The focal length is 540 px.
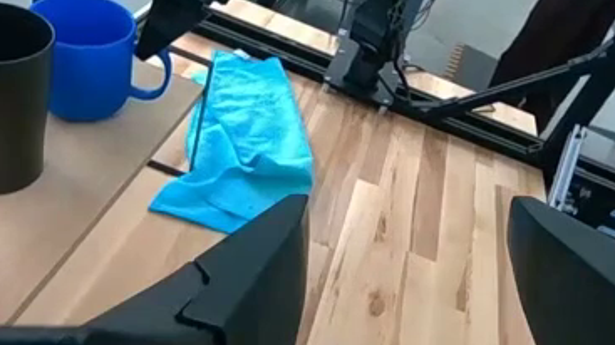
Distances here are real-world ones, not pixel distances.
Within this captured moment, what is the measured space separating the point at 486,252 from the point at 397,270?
0.153 metres

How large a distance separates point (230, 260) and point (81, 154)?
1.504 ft

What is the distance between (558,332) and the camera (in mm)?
82

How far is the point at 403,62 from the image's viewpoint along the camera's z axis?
1.024m

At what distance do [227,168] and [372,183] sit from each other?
216mm

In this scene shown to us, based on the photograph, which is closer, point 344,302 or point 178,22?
point 178,22

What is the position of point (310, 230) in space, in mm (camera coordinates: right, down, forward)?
(6, 72, 703)

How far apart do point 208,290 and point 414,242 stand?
0.686 meters

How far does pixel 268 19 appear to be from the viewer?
3.476 feet

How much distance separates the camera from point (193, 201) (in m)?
0.681

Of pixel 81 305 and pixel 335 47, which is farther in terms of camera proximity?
pixel 335 47

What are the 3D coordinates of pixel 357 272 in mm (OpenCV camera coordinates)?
(63, 121, 675)

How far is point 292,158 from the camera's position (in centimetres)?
73.7

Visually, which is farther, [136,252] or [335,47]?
[335,47]

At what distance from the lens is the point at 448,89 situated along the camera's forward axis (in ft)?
3.419

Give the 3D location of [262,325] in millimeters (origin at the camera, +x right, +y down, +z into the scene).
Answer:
(-6, 21, 79)

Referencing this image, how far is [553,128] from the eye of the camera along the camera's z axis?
0.921 m

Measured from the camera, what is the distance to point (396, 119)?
0.936 m

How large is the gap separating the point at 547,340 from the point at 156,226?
1.971 ft

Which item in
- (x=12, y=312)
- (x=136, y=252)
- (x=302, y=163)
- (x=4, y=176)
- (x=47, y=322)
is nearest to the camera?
(x=12, y=312)

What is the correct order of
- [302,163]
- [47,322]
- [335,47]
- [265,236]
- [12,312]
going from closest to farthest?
[265,236] → [12,312] → [47,322] → [302,163] → [335,47]

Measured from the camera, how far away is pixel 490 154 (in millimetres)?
935

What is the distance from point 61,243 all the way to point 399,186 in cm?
49.7
